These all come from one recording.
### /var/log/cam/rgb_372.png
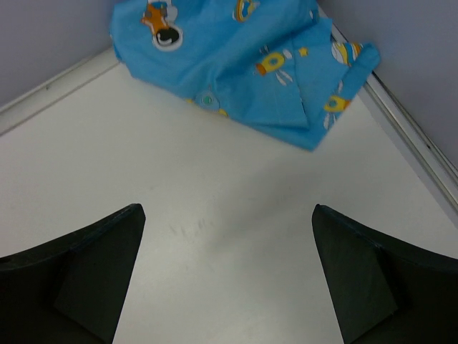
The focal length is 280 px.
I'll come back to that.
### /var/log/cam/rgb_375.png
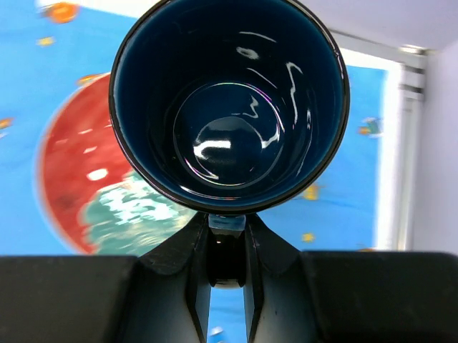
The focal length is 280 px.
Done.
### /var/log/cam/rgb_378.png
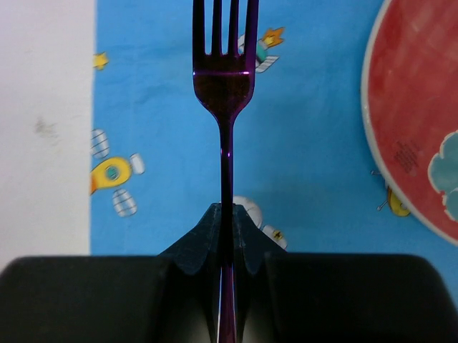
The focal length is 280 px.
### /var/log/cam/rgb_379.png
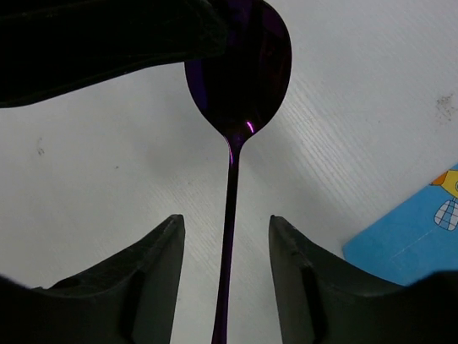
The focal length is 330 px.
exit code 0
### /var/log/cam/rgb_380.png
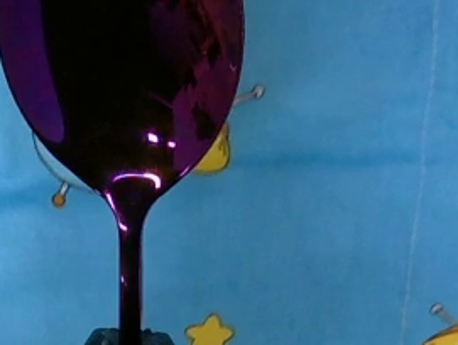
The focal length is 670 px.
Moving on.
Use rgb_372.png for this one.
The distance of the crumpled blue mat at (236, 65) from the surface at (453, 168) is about 28.8 centimeters.
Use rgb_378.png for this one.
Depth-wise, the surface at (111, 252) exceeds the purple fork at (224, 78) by 9.2 centimeters.
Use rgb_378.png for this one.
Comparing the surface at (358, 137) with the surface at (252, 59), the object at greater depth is the surface at (358, 137).
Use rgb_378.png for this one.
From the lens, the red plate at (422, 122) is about 17.2 centimeters away.
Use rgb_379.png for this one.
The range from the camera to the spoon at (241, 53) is 11.8 centimeters.
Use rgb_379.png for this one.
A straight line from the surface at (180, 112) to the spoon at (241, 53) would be 17.9 centimeters long.
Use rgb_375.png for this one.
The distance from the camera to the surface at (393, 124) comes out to 35.8 centimeters.
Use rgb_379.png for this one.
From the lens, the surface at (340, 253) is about 26.0 centimeters away.
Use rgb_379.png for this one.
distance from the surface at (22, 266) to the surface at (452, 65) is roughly 41.4 centimeters
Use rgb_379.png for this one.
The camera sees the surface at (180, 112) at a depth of 29.0 centimeters.
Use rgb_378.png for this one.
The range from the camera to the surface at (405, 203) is 16.6 centimeters.
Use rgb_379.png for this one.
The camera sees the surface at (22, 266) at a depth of 32.2 centimeters.
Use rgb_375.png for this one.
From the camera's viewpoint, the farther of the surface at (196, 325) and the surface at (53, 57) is the surface at (53, 57).
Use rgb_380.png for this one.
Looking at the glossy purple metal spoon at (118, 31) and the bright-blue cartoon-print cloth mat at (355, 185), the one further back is the bright-blue cartoon-print cloth mat.
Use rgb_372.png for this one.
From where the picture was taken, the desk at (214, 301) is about 31.4 centimeters away.
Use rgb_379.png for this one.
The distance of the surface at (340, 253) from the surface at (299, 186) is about 6.0 centimeters.
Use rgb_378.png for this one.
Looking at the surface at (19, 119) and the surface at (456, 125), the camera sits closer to the surface at (456, 125).
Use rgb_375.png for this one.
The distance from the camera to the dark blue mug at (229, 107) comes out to 15.5 centimeters.
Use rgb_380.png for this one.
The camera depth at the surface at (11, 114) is 14.7 centimeters.
